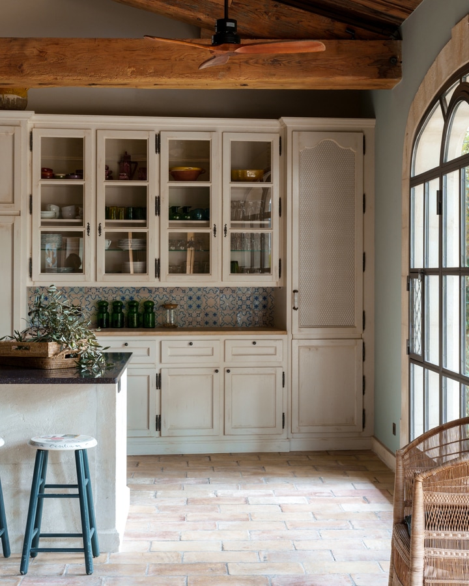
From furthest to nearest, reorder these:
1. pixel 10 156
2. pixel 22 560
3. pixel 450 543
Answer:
1. pixel 10 156
2. pixel 22 560
3. pixel 450 543

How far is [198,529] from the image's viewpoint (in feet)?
11.4

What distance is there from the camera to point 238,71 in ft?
13.9

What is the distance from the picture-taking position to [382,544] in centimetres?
329

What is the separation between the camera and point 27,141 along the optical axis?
4.91 metres

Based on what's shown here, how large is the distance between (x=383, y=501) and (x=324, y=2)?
3371 millimetres

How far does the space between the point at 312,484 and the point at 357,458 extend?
72cm

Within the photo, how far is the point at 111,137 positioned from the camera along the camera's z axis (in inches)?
197

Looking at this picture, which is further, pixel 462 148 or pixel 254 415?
pixel 254 415

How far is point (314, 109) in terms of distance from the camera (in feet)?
18.2

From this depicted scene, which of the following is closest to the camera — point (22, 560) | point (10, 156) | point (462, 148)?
point (22, 560)

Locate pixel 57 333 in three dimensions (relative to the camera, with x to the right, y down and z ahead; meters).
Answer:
(-0.93, 0.21, 3.31)

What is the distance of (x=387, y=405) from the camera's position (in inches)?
187

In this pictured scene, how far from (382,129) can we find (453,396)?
90.1 inches

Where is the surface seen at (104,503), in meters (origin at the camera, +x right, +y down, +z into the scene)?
(-0.66, 1.07, 3.19)

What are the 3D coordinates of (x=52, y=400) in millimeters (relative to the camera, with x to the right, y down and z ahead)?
(-916, 539, 3166)

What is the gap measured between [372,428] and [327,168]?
6.97 ft

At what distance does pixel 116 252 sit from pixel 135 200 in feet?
1.49

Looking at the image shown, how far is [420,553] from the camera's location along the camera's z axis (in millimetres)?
2039

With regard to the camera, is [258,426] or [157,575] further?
[258,426]

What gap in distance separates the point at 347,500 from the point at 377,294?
1.72 m

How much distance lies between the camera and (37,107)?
17.6 ft

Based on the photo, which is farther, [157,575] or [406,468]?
[157,575]
